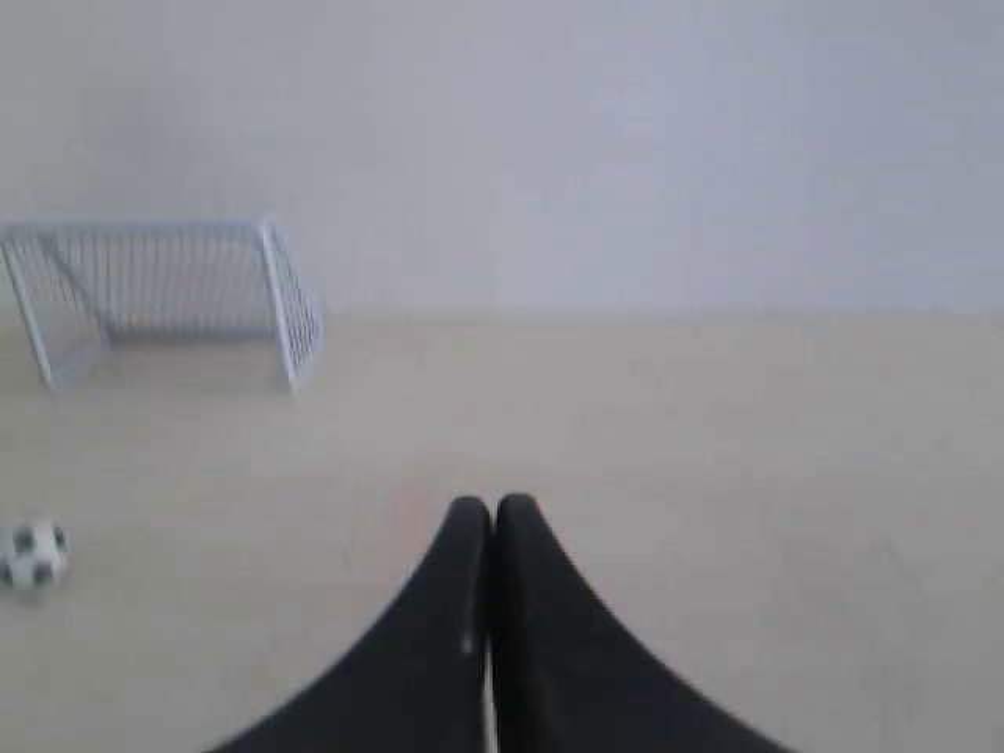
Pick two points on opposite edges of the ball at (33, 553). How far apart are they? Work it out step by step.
Actual size ≈ 4.1 cm
Edges: (33, 518), (33, 590)
Apparent size = 590 - 518 = 72 px
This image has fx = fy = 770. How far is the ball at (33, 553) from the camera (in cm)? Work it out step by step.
Depth = focal length × actual size / apparent size = 770 × 4.1 / 72 = 43.8 cm
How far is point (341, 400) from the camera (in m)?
0.587
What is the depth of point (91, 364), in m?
0.655
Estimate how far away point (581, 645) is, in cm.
7.7
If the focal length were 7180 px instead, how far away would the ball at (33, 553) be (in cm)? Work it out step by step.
Depth = focal length × actual size / apparent size = 7180 × 4.1 / 72 = 408.9 cm
